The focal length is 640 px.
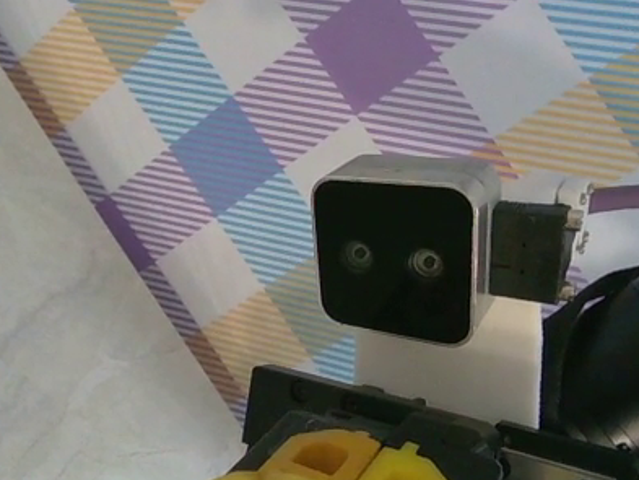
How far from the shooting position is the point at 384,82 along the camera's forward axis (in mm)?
600

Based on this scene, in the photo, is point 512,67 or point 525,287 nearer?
point 525,287

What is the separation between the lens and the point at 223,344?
680 millimetres

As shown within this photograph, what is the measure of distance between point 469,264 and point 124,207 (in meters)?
0.579

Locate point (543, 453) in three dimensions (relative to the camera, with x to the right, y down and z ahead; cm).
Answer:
(5.4, 5.2, 15.8)

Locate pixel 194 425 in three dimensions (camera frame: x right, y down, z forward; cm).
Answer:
(-11.2, 16.5, 55.5)

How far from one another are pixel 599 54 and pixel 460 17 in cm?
11.8

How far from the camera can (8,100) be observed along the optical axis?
589 millimetres

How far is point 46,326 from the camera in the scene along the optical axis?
0.468 meters

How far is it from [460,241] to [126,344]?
0.445 m

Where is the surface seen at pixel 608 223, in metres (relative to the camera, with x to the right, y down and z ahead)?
(0.252, -0.014, 0.586)

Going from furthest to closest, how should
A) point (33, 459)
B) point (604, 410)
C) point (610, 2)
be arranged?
1. point (610, 2)
2. point (33, 459)
3. point (604, 410)

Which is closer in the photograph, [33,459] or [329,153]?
[33,459]

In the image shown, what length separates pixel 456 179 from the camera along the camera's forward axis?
5.94 inches

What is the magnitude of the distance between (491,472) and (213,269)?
553 millimetres

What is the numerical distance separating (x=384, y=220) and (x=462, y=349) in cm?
3.8

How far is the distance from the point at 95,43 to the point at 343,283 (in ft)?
1.897

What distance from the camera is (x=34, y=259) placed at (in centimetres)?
49.8

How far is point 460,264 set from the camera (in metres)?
0.153

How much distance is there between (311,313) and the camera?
65.5 cm

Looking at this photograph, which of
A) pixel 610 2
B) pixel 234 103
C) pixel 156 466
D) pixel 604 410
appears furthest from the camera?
pixel 234 103

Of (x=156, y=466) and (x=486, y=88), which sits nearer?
(x=156, y=466)

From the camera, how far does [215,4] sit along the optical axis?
0.616 m
